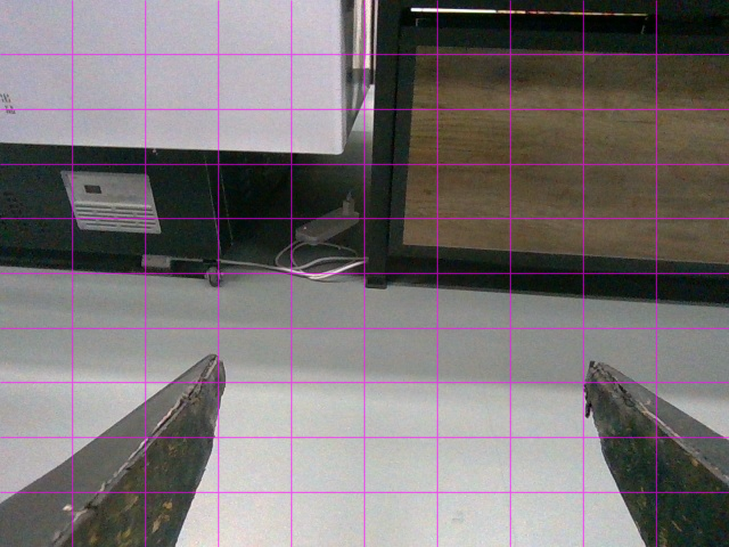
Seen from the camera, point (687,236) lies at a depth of 95.3 centimetres.
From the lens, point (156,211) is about 102.2 centimetres away.
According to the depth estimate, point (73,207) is 103.1 centimetres from the camera.
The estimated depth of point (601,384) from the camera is 9.4 centimetres.
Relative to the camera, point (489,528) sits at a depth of 62.3 centimetres.
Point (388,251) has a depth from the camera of 101.2 centimetres.
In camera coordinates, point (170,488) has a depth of 7.8 centimetres.
